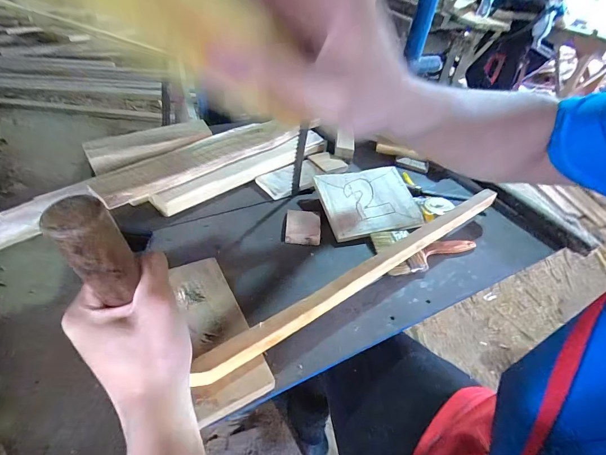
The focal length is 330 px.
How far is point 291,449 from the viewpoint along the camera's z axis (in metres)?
0.944

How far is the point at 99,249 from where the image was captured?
183 millimetres

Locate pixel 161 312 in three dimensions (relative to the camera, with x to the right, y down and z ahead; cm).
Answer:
(-9.4, 5.6, 21.6)

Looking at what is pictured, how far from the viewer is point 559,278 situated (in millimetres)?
1595

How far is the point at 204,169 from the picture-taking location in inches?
23.49

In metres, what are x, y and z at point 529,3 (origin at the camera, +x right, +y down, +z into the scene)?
(1.238, -1.222, 1.784)

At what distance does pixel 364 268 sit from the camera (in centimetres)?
45.8

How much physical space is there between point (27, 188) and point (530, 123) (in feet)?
7.106

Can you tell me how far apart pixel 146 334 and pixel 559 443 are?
0.287 meters

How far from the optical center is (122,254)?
201mm

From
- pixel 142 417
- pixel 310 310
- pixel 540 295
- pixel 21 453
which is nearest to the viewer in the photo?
pixel 142 417

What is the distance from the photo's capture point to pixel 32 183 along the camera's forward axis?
172.3 cm

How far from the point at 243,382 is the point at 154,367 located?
174 millimetres

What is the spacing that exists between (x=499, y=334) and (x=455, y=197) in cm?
97.9

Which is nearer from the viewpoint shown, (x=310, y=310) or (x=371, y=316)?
(x=310, y=310)

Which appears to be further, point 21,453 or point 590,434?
point 21,453

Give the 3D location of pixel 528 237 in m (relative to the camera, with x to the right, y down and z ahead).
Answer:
(0.421, 0.019, 0.610)

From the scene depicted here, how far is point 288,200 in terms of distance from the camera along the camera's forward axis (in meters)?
0.628

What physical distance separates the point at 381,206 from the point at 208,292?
1.120 ft

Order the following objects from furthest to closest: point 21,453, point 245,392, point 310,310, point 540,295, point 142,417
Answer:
point 540,295 → point 21,453 → point 310,310 → point 245,392 → point 142,417

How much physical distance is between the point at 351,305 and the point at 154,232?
0.329m

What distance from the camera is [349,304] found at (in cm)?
47.0

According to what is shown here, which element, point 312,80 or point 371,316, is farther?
point 371,316
